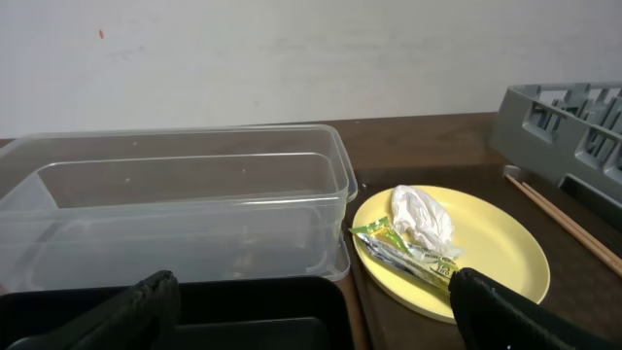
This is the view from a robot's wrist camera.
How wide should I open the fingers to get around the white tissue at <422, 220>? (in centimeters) 7.4 centimeters
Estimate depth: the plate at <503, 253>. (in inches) 12.7 inches
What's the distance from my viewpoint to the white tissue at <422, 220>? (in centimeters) 33.4 centimeters
